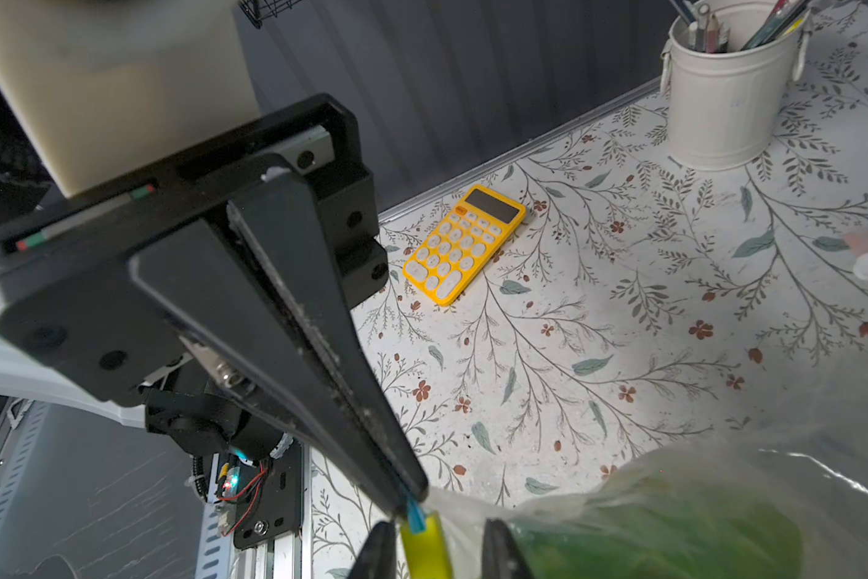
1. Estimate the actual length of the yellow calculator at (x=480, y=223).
around 5.4 in
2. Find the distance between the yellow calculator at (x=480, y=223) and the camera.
It's about 18.5 in away.
